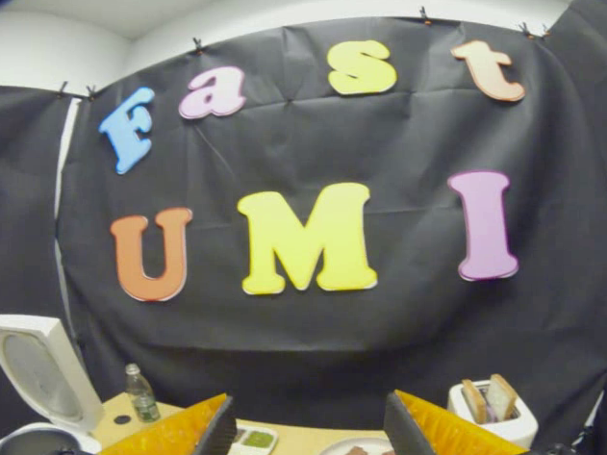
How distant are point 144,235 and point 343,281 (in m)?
0.623

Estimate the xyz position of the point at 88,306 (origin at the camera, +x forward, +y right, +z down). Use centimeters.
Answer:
(86.4, -75.7, 27.4)

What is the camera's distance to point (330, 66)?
0.867 m

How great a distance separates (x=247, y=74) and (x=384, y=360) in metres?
1.060

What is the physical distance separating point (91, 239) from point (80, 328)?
1.253 ft

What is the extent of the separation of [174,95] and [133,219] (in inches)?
20.31

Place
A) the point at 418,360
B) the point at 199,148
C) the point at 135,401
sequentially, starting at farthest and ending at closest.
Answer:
the point at 199,148
the point at 418,360
the point at 135,401

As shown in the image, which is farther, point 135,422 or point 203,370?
point 203,370

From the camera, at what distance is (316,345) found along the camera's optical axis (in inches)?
28.79

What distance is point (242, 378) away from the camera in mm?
753

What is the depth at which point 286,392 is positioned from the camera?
2.372ft

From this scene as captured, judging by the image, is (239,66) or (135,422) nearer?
(135,422)

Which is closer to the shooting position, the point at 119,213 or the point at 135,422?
the point at 135,422

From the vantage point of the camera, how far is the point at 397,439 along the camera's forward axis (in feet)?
0.337

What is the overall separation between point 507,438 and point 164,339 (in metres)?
0.906

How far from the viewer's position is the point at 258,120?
2.875ft

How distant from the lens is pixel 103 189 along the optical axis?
923 millimetres

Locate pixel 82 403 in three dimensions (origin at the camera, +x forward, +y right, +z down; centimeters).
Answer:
(29.5, -33.3, 27.1)

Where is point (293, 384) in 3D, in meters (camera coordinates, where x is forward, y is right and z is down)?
(0.723, -0.027, 0.468)

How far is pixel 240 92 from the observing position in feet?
2.958

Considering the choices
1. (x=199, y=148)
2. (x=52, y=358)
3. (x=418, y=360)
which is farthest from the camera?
(x=199, y=148)

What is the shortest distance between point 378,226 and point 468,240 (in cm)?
23.5

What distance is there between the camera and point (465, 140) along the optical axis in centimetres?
74.5
